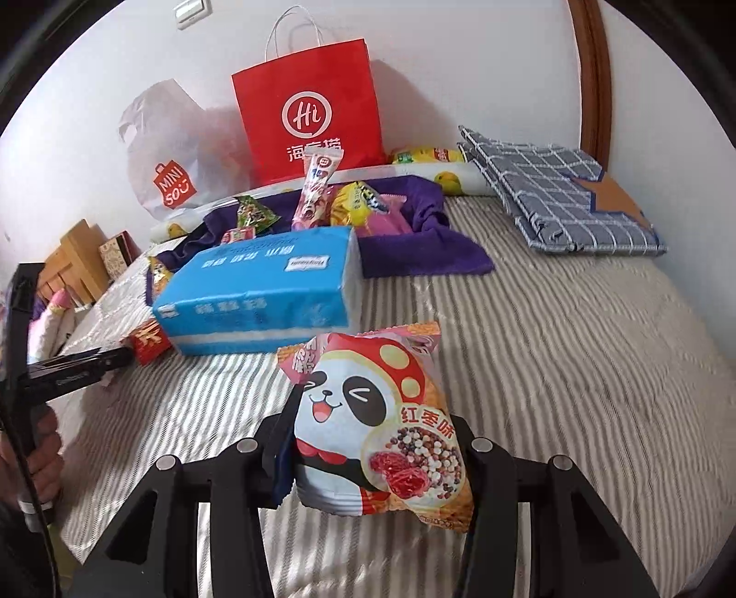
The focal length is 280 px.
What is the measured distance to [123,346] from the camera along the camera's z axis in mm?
198

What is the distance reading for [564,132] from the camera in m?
0.391

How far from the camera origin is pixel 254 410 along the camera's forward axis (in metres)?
0.164

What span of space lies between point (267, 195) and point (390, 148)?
26.3 centimetres

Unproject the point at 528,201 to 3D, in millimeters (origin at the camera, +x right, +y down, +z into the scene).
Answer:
(185, -131, 257)

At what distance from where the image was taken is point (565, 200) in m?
0.280

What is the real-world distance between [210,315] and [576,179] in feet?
1.719

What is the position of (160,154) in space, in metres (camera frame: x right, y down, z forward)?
(-0.371, -0.302, 0.350)

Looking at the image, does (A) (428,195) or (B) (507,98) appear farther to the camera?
(B) (507,98)

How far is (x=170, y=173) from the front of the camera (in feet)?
1.273

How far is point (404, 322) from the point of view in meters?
0.206

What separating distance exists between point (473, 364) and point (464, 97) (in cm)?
52.1

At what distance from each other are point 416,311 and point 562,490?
0.172 metres

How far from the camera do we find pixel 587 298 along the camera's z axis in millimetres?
196

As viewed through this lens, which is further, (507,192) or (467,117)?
(467,117)

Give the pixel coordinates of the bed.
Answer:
(575, 345)

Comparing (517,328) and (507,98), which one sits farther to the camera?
(507,98)

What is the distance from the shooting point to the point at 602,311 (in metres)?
0.180
